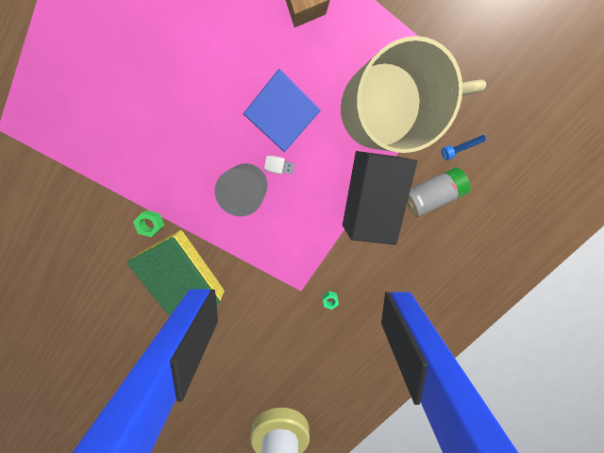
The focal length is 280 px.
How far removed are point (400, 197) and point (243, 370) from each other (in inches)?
12.74

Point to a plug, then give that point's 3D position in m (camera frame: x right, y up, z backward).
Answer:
(278, 165), at (-0.026, 0.067, -0.308)

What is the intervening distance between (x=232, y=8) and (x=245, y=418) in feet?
1.75

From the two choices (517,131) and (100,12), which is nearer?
(100,12)

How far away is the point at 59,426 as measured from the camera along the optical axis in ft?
1.38

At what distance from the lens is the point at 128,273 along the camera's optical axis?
349mm

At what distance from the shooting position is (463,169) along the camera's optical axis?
0.33 meters

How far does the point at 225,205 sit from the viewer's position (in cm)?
27.6

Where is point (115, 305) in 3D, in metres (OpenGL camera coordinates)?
(-0.241, -0.102, -0.362)

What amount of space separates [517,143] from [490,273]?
165mm

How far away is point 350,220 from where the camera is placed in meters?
0.30

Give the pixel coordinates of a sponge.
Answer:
(173, 271)

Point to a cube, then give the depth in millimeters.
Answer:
(281,110), 251 millimeters

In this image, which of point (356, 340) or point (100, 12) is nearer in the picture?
point (100, 12)

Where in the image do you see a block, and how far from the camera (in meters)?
[377,197], 0.277 meters

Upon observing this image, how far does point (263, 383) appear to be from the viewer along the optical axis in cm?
41.2

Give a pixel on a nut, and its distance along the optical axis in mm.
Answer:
(332, 303), 369 mm

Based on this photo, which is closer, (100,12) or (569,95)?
(100,12)

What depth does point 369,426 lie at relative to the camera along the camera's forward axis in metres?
0.45

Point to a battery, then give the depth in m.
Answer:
(438, 192), 0.300 m

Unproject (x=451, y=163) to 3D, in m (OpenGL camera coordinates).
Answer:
(0.173, 0.073, -0.323)

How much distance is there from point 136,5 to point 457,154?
0.36m

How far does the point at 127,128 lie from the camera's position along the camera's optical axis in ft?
0.97
